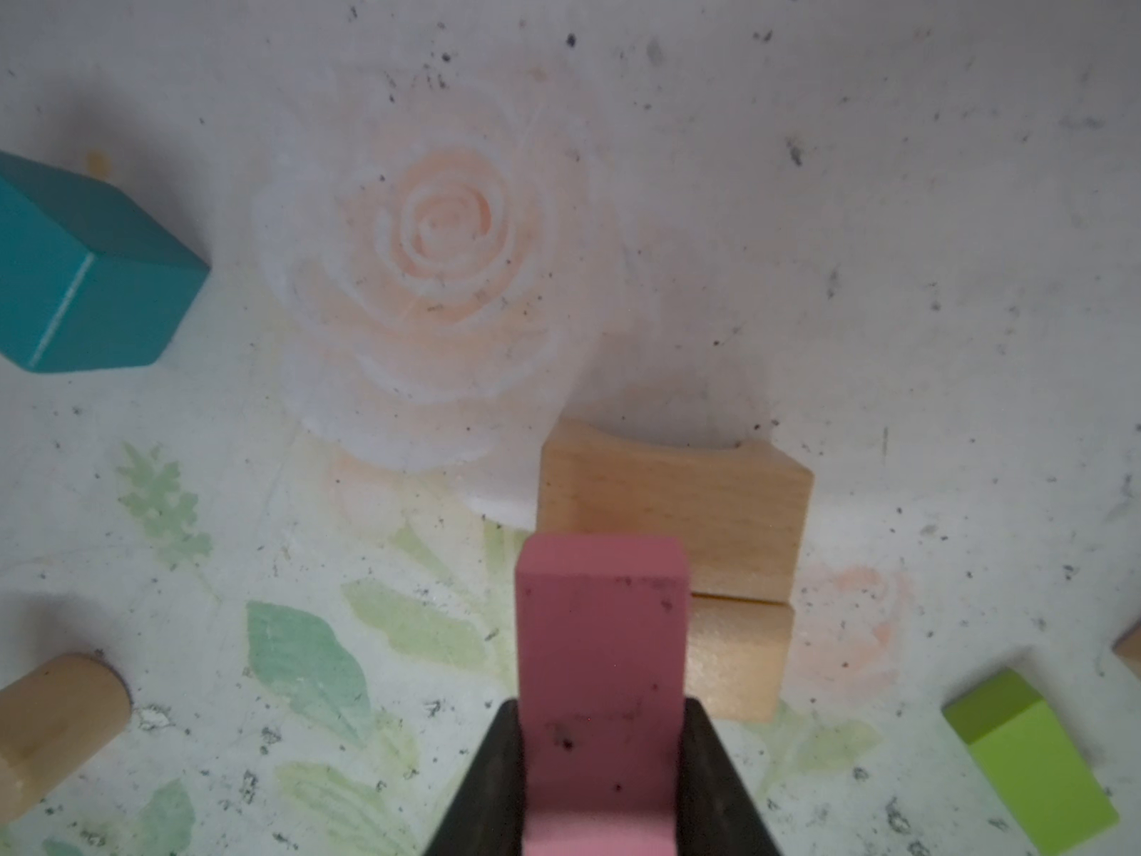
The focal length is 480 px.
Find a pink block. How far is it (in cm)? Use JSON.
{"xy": [602, 590], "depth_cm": 7.7}
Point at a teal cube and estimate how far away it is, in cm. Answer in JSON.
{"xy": [60, 272], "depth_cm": 9.5}
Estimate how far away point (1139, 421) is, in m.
0.128
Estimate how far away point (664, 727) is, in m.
0.082
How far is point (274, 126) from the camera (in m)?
0.116
